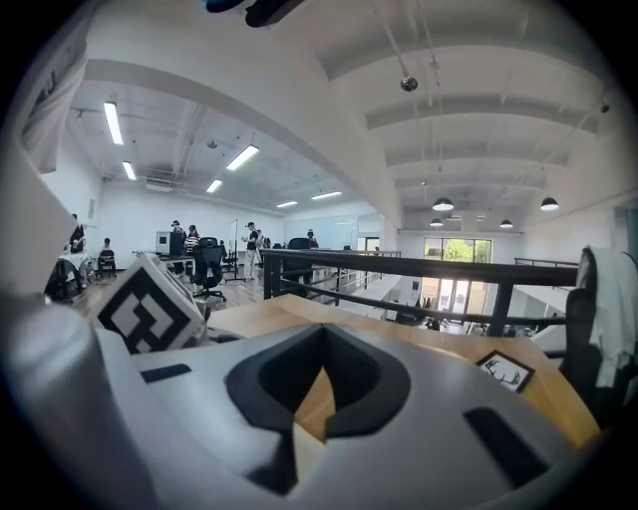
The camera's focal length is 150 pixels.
[request] Depth-wise, how much farther is the point at <303, 210> than the black railing located at <420, 266> (meters)?
[reply] Approx. 5.15 m.
[request] Distance to the point at <291, 204> exceeds distance to the point at <376, 165> by how much (meters)?
[reply] Approx. 2.86 m.
[request] Tell me: the point at <188, 271> or the point at <421, 153>, which is nearer the camera?
[reply] The point at <188, 271>.
[request] ok so the point at <361, 158> and the point at <377, 204>, which one is further away from the camera in this shot
[reply] The point at <377, 204>.
[request] Based on this photo, what's the distance between the point at <377, 204> and the black railing located at <420, 266> (meters)?
[reply] Approx. 3.17 m.
[request] how far away is the point at <291, 204> from the point at <421, 153>
(in meters)
[reply] Approx. 4.85 m.
[request] How far do you reckon the point at <188, 271> is from the point at <361, 158> (meters)?
[reply] Approx. 4.24 m.
